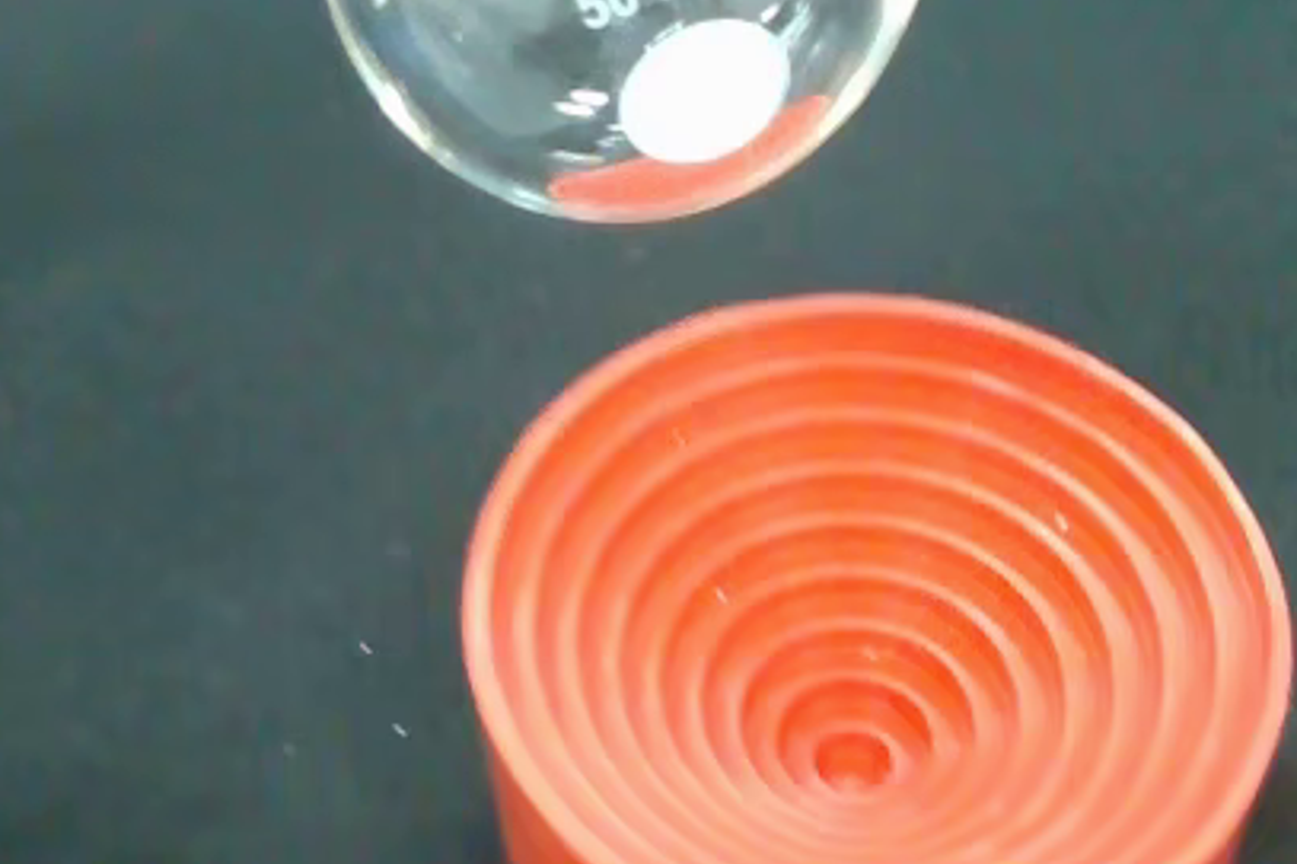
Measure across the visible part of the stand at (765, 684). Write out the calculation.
True size ≈ 9.1 cm
Opposite edges: (466, 574), (1232, 857)
Size in pixels = √((1232 − 466)² + (857 − 574)²) = 817 px
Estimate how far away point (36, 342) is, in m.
0.346
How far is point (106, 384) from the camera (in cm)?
33.7
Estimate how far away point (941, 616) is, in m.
0.262
